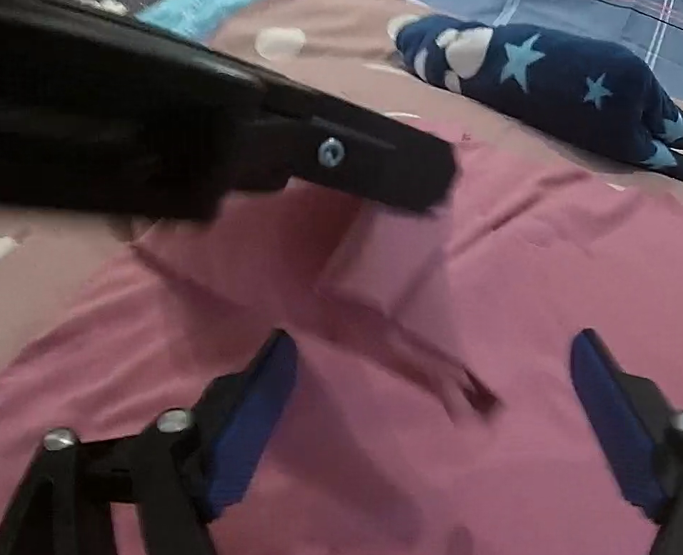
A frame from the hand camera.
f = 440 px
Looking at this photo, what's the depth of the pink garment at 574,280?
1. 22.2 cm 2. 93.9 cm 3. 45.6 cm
1
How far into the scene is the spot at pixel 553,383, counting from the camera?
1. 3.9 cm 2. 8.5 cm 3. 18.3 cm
3
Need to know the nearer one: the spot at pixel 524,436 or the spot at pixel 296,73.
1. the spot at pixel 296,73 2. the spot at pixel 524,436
2
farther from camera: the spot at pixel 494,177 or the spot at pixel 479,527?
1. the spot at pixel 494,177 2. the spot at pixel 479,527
1
